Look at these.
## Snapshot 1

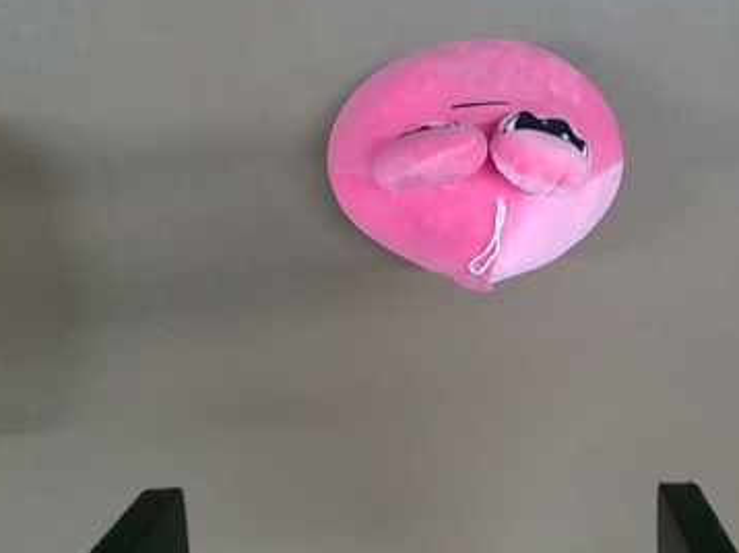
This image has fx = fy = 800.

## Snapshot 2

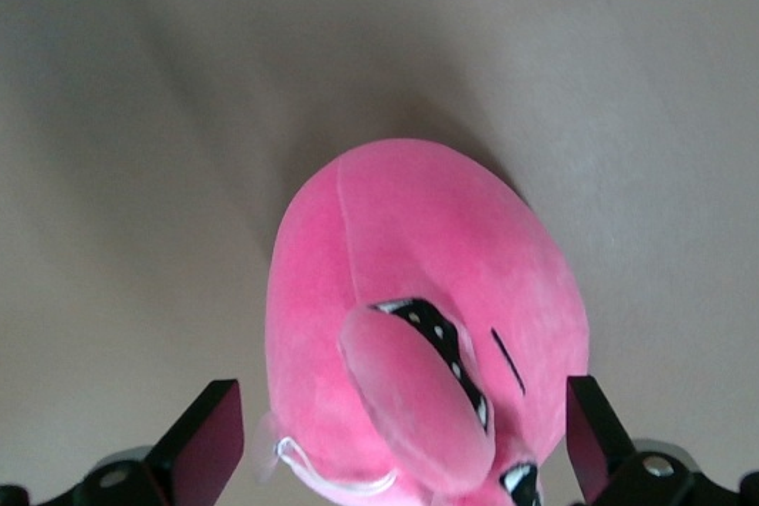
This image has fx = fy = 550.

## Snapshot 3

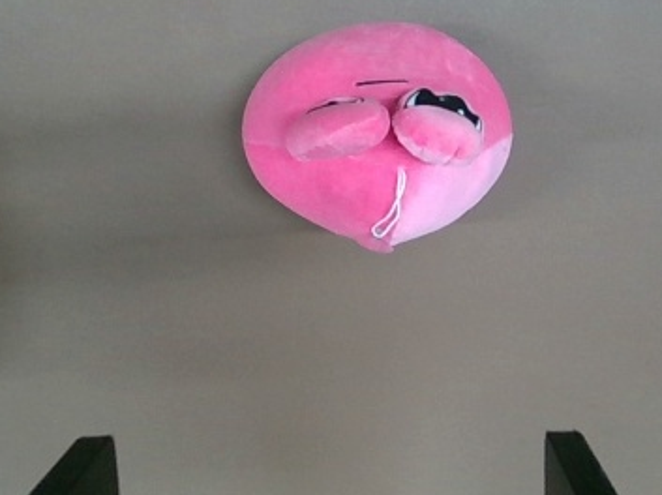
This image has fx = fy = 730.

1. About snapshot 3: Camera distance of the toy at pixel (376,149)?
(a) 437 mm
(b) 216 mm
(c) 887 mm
a
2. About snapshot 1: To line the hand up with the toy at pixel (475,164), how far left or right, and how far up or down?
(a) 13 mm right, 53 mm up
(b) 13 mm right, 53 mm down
a
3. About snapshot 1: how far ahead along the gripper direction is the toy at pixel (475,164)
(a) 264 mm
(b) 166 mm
a
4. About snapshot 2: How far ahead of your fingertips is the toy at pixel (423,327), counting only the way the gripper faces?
9 mm
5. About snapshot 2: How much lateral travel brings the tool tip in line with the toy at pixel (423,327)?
6 mm right
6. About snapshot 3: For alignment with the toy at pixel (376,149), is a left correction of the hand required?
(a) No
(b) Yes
a
